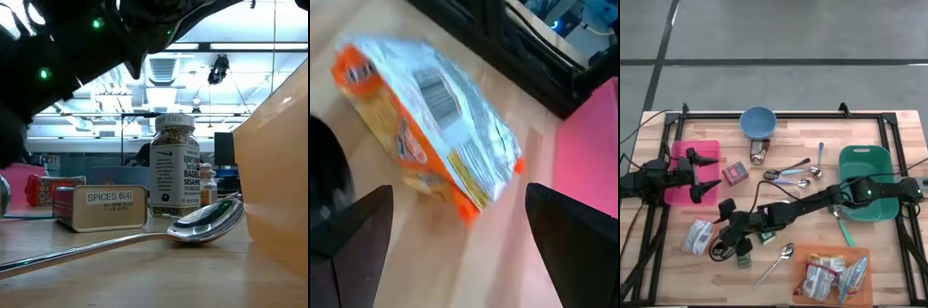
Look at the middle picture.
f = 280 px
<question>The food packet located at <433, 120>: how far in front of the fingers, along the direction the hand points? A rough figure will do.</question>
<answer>3 cm.</answer>
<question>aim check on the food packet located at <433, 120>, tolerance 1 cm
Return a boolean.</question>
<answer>False</answer>
